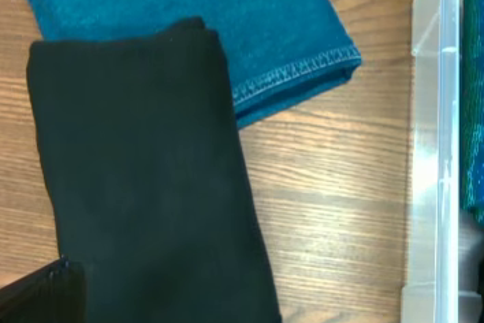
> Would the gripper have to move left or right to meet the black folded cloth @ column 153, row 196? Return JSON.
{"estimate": "left"}
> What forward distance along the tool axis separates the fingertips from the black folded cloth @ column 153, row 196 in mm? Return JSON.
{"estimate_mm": 180}
